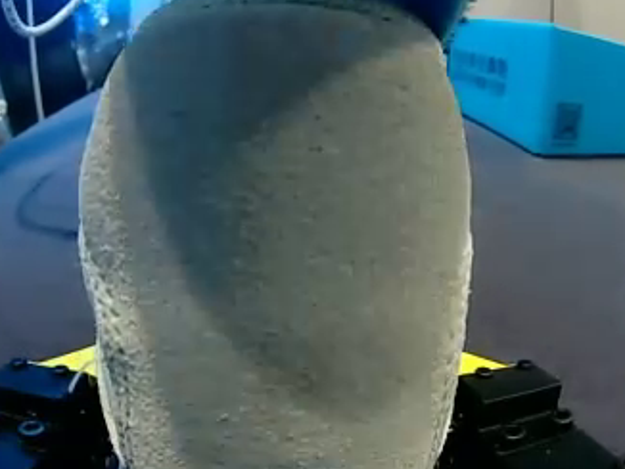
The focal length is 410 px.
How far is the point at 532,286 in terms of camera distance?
193mm

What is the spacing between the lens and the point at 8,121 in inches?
67.97

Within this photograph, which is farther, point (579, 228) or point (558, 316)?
point (579, 228)

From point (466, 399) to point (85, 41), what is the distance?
2.225 m

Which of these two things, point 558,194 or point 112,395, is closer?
point 112,395

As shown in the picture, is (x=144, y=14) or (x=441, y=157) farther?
(x=144, y=14)

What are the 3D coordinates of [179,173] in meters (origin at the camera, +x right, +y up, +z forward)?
(-0.018, 0.008, 0.052)

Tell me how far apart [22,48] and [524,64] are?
217.2 centimetres

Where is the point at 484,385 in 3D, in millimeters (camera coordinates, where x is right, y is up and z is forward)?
(40, -36, 83)

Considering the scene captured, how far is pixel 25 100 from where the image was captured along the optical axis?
64.91 inches

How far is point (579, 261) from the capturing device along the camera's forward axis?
0.212 meters

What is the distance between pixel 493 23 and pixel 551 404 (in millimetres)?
479

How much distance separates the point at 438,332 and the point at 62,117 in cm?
66.3

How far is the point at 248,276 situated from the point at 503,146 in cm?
43.2

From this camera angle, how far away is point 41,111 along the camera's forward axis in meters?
1.642

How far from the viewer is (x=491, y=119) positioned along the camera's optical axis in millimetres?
459

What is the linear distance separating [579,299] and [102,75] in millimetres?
2214

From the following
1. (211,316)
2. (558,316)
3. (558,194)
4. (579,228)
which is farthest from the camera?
(558,194)

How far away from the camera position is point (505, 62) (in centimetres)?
41.0

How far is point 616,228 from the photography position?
0.805 ft

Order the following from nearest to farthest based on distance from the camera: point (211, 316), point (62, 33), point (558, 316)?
point (211, 316), point (558, 316), point (62, 33)

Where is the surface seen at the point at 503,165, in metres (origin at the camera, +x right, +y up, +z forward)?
(0.185, 0.062, 0.354)

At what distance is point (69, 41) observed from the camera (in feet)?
5.304
